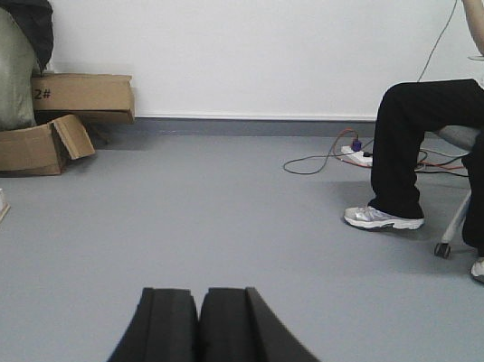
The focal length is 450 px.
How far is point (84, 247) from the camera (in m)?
1.70
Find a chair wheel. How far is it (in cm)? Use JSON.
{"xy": [443, 248], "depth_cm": 169.1}
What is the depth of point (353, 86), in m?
2.58
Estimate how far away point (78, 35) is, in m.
2.42
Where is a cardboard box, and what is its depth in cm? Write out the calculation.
Location: (99, 98)
Edge pixels: (82, 120), (83, 74)
Size in pixels = √((83 - 82)² + (120 - 74)²) = 46 px
Physical size ≈ 24.9 cm
Depth = focal length · physical size / size in pixels = 450 · 24.9 / 46 = 243.6 cm
